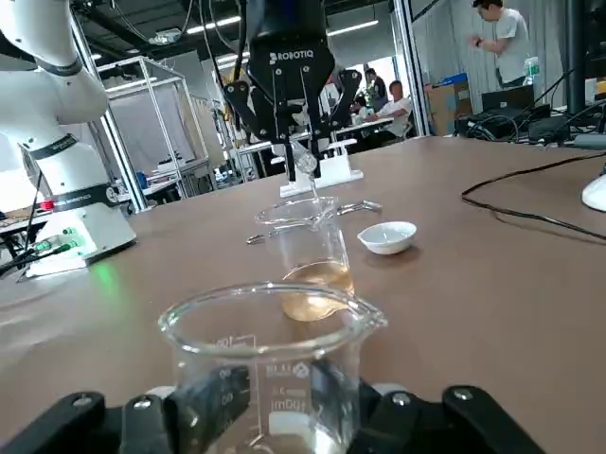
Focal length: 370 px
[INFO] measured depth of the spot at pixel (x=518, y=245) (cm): 37.6
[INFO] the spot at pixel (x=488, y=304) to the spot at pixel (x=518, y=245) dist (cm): 11.9
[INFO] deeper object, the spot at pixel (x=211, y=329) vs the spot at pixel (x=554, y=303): spot at pixel (x=554, y=303)
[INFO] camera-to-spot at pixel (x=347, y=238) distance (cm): 52.5
